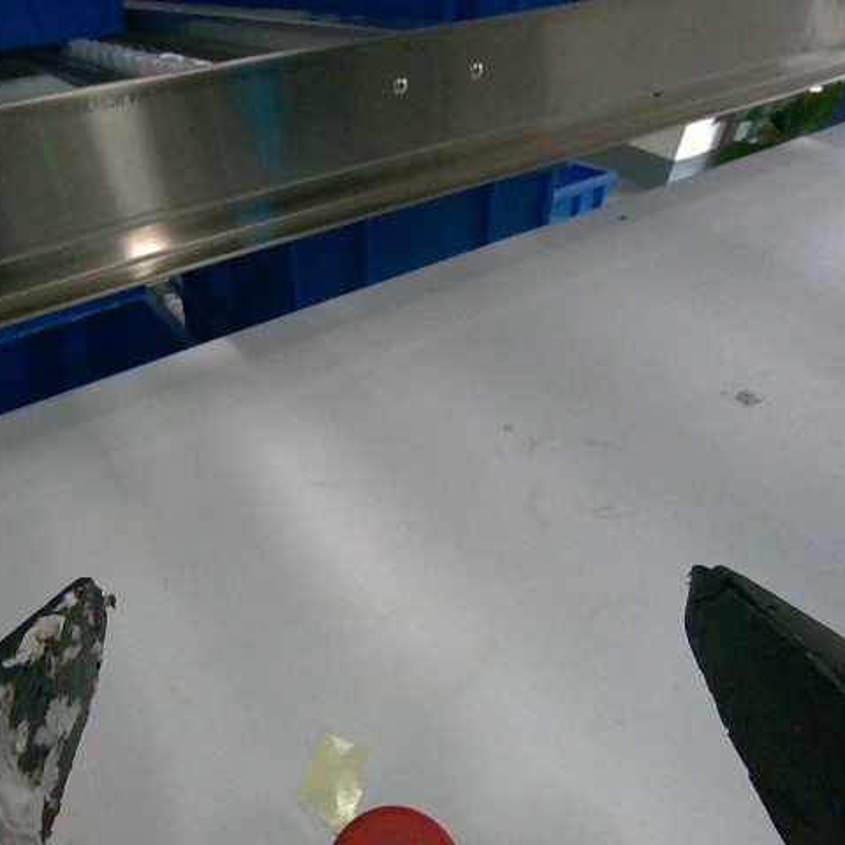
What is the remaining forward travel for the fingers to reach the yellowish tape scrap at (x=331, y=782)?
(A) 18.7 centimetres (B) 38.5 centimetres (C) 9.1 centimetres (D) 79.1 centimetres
(C)
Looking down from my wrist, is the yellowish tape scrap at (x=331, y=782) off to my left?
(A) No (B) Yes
(B)
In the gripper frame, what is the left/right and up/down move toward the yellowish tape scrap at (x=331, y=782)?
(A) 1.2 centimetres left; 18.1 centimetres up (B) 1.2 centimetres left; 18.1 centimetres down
(B)
